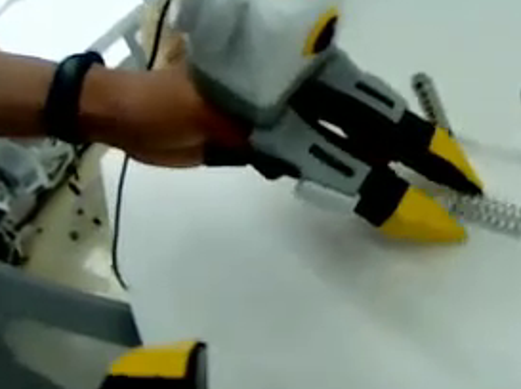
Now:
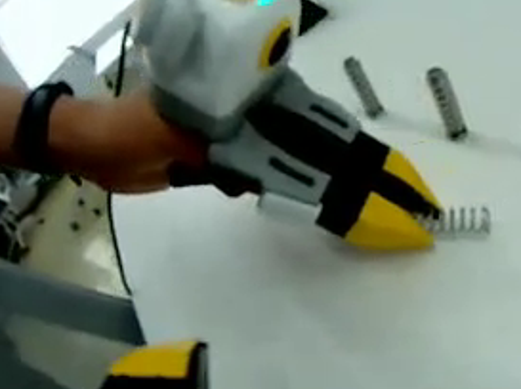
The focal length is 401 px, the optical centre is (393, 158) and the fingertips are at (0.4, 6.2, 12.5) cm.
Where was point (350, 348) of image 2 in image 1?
[357, 348]
